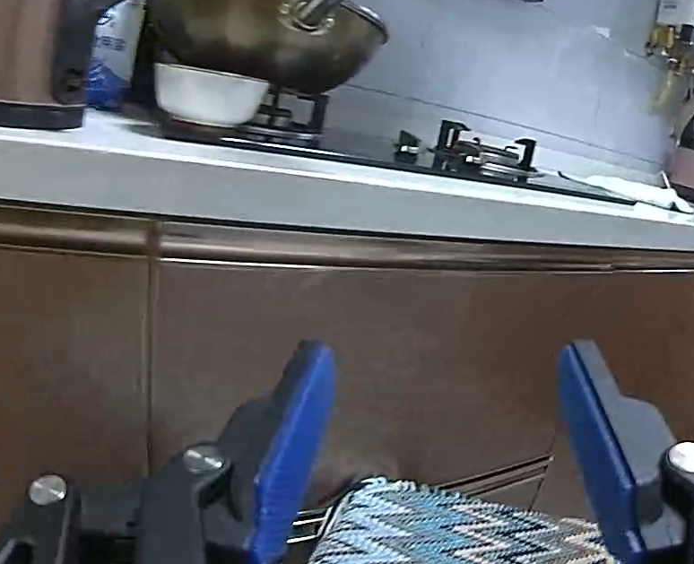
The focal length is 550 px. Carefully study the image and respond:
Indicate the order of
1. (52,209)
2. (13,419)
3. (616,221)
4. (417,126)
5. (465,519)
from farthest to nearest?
(417,126) > (616,221) > (465,519) > (13,419) > (52,209)

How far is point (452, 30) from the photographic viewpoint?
106.3cm

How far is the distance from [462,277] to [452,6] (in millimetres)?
760

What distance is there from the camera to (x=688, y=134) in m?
1.393

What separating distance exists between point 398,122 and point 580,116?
0.556 meters

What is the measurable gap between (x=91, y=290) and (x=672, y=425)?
1083mm

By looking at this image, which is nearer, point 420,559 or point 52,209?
point 52,209

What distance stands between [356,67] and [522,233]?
0.304 meters

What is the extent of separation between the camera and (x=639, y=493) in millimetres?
76

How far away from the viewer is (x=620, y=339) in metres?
0.748

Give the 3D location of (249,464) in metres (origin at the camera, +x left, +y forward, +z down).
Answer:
(0.018, 0.093, 0.032)

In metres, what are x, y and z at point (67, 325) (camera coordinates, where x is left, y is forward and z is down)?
(0.226, 0.403, 0.040)

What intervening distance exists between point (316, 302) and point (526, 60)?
0.971 metres

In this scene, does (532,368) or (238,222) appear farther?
(532,368)

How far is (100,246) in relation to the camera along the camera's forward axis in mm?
394

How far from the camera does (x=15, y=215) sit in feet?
1.166

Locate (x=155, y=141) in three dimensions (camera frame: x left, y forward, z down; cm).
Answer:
(16.7, 44.1, -11.4)

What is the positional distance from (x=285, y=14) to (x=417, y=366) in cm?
39.4

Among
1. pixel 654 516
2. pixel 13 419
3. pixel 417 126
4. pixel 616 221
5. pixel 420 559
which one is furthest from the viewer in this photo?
pixel 417 126

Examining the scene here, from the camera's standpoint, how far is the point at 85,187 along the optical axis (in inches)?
14.56

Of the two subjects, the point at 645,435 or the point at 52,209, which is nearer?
the point at 645,435

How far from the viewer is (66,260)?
15.14 inches

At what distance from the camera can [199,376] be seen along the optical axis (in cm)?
47.4
